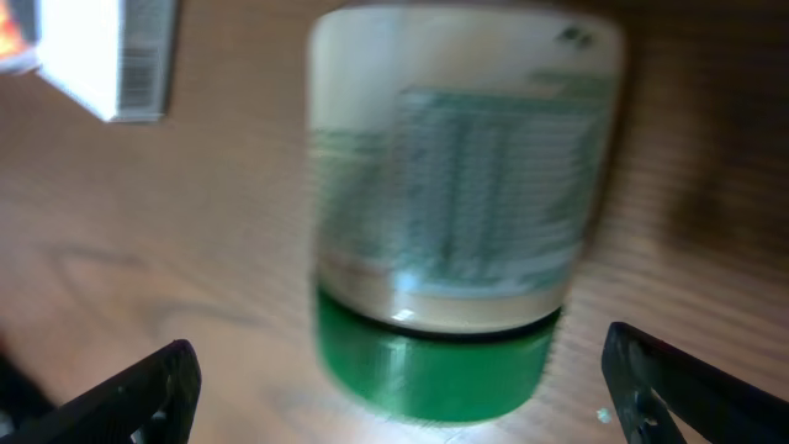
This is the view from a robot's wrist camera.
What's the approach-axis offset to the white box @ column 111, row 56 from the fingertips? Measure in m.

Roughly 0.096 metres.

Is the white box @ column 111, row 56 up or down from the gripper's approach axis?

It's up in the gripper's frame.

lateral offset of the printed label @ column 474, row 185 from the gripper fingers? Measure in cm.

Probably 1.6 centimetres to the right.

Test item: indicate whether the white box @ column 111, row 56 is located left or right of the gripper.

From what I can see, left.

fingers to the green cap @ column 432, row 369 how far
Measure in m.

About 0.011 metres straight-line.

